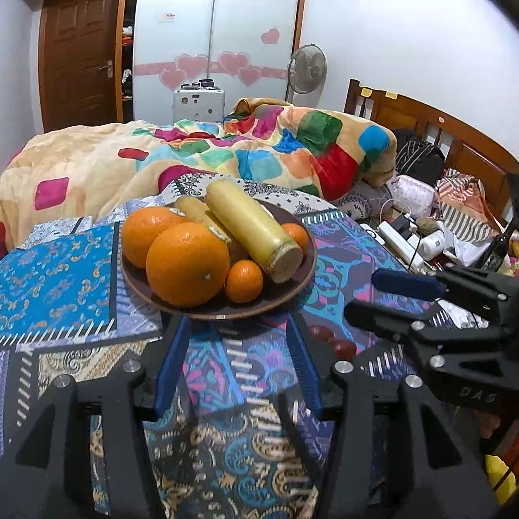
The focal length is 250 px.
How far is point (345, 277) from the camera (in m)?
0.240
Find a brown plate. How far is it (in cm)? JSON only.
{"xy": [294, 288], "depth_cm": 19.5}
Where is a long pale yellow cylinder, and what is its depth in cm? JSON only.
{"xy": [254, 232], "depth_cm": 19.0}
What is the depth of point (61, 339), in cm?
16.0
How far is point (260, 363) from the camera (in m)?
0.165
